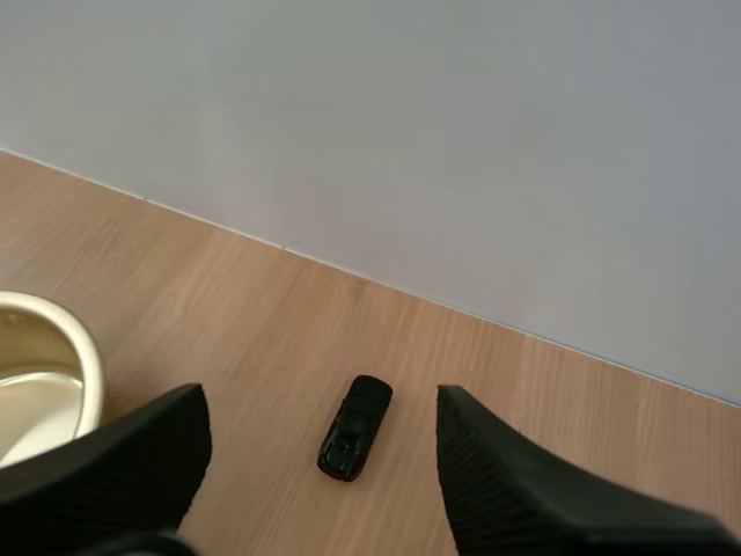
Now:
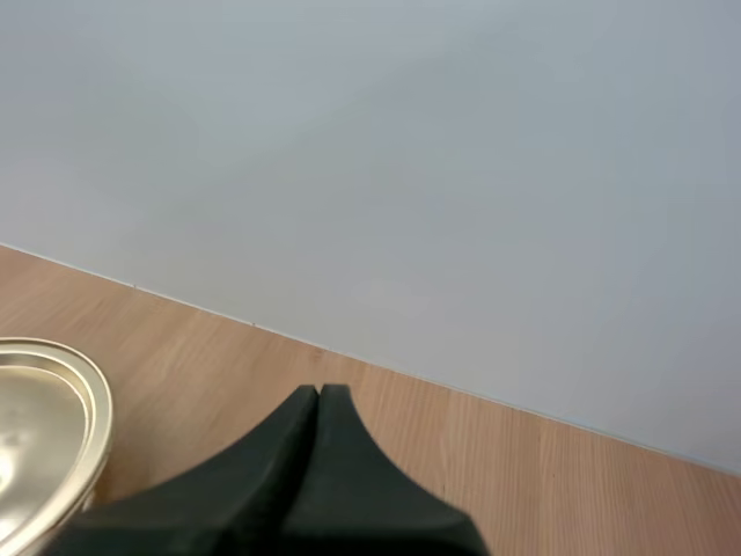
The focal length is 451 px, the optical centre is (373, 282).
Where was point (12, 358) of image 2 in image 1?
out of view
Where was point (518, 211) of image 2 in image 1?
[675, 99]
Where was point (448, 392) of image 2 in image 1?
[521, 337]
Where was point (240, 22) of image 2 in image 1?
out of view
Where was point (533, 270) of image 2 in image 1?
[676, 193]
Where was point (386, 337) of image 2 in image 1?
[445, 270]
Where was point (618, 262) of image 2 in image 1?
out of view
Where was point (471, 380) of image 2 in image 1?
[553, 325]
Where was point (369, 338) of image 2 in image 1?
[424, 270]
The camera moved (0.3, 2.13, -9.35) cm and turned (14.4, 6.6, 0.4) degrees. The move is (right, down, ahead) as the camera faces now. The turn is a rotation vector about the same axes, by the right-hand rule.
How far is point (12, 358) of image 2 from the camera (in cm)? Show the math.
Same point in image 1: out of view, so can't triangulate
Estimated depth ≈ 30.4 cm
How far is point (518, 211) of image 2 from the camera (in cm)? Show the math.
Same point in image 1: (675, 99)
Lens distortion: small
Without the rotation = (675, 99) rotated by (-14.4, -6.6, -0.4) degrees = (588, 227)
Shift in x = 588 − 518 = 70 px
Pixels from centre = 588 − 373 = 215 px
Depth = (focal length × move right − pixels from centre × move ahead) ÷ shift = (451 × 0.3 − 215 × (-9.35)) ÷ 70 = (135.3 − (-2010.25)) ÷ 70 = 2145.55 ÷ 70 = 30.7 cm
